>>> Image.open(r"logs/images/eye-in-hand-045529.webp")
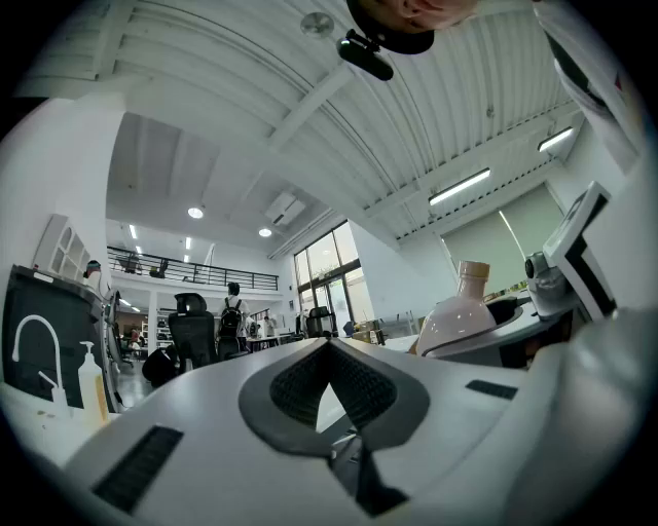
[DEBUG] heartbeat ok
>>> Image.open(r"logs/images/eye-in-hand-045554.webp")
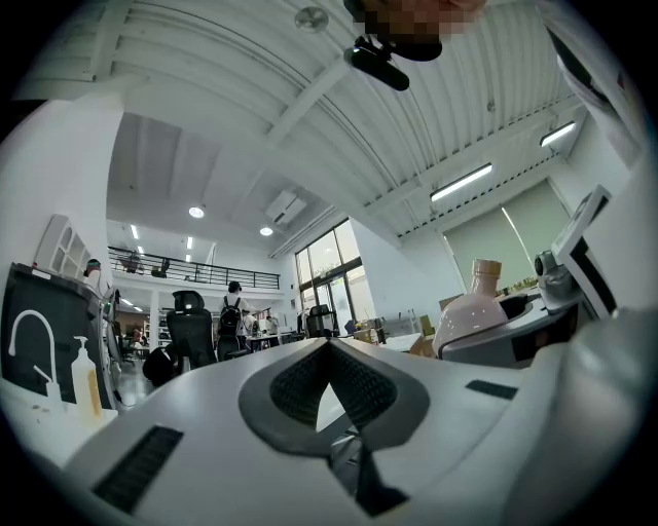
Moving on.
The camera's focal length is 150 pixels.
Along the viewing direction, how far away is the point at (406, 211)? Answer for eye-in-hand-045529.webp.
The depth is 2.84 metres.

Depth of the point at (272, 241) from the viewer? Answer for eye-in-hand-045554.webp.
I'd say 7.51 metres.

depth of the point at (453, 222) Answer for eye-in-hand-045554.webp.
That's 3.23 metres.

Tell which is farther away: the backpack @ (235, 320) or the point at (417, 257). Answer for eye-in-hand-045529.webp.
I'd go with the point at (417, 257).

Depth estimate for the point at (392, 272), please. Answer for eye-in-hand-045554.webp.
The point at (392, 272) sits about 4.12 metres away.

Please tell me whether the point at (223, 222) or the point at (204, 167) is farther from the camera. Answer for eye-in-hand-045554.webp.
The point at (223, 222) is the more distant one.

